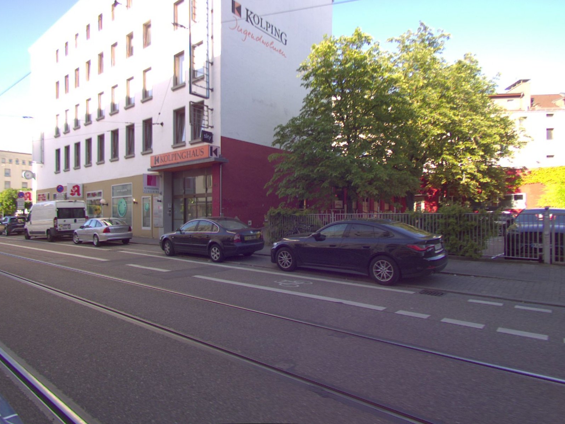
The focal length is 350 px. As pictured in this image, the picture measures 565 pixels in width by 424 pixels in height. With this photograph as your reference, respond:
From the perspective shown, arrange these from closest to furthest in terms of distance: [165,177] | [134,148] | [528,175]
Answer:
[165,177] → [134,148] → [528,175]

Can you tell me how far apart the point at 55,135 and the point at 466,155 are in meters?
35.4

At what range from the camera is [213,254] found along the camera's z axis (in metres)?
11.7

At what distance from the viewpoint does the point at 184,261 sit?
12.1 metres

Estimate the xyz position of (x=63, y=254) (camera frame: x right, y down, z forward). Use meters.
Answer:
(-9.29, 1.74, 14.38)

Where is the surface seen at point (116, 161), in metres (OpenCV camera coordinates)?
(-11.49, -3.40, 23.62)

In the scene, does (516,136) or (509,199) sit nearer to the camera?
(516,136)

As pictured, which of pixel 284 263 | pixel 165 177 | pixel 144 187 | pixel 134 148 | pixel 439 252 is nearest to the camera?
pixel 439 252

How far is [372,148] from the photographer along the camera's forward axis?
15.0 m

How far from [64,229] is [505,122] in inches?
1255

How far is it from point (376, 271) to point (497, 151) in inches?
1039

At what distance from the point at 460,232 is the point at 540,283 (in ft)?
10.1

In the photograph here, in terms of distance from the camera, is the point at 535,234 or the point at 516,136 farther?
the point at 516,136

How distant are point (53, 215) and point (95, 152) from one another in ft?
23.1

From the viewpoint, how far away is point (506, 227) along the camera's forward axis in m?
10.3

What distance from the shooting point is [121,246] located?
18042mm

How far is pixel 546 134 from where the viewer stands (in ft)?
147

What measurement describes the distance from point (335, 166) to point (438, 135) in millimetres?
12731

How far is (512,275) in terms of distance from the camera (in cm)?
873

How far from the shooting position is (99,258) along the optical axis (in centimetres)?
1277

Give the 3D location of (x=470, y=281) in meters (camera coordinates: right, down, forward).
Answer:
(4.28, 1.55, 8.33)

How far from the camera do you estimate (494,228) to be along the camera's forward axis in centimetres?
1056
